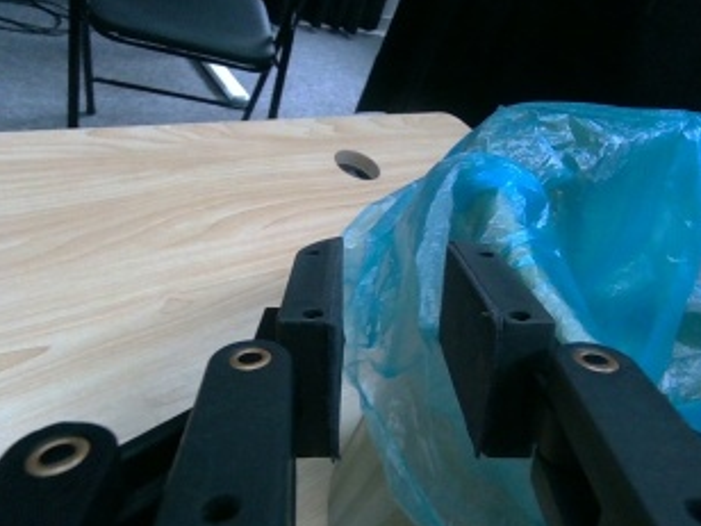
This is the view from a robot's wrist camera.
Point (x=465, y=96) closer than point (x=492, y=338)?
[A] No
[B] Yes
[A]

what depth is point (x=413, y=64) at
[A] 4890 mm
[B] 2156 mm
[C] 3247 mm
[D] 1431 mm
[D]

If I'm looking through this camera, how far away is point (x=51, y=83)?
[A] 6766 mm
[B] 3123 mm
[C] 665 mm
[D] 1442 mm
[D]

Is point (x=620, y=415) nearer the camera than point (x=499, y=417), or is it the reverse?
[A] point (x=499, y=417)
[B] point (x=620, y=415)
[B]

